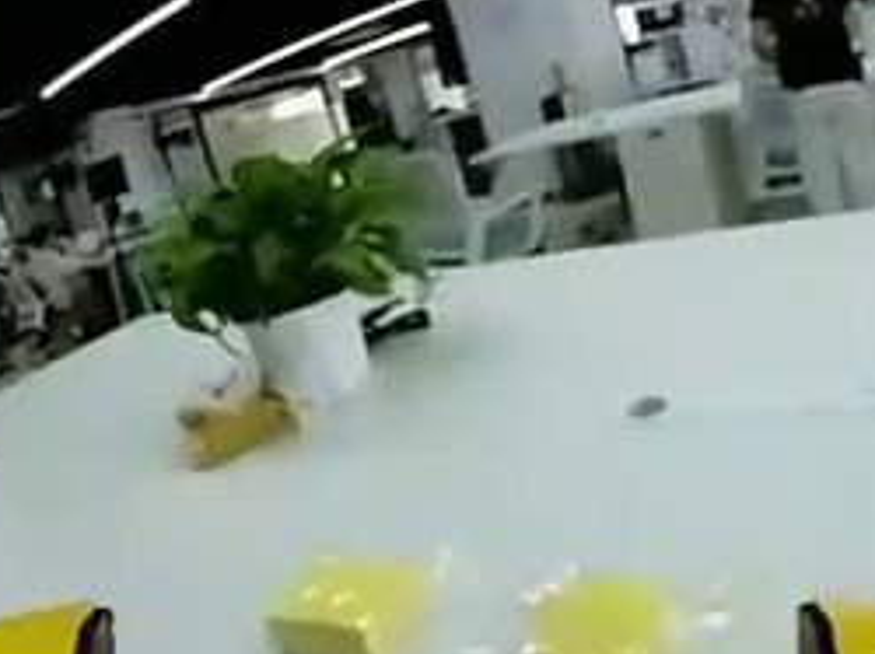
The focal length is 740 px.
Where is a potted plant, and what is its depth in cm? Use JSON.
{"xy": [278, 260], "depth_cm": 81.7}
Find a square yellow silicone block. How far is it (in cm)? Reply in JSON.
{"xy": [348, 617], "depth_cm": 43.0}
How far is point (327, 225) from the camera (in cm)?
88.3
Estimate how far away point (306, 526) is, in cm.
63.8
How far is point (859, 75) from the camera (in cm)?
247.5
